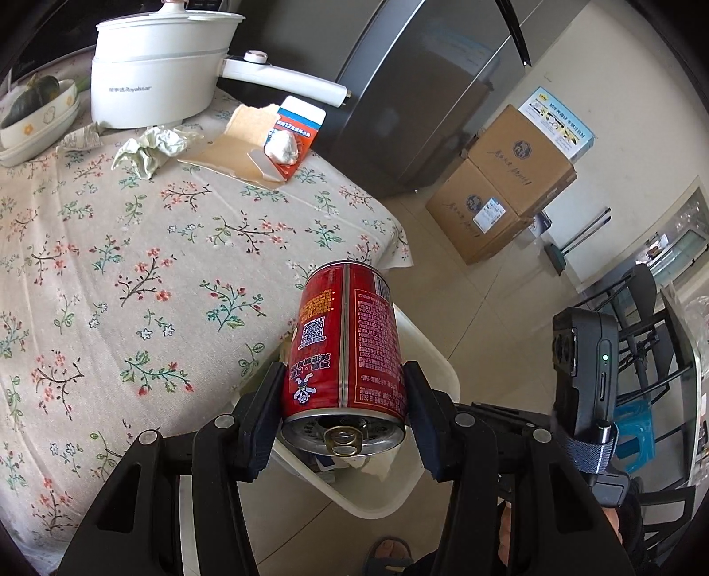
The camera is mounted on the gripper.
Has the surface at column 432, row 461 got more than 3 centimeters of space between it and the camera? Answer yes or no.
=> Yes
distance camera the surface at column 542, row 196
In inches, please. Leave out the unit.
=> 29.1
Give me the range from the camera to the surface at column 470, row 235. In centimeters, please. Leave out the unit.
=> 100.8
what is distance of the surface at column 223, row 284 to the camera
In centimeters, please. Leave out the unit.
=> 20.9
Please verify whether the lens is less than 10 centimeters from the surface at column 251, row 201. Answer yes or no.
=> No
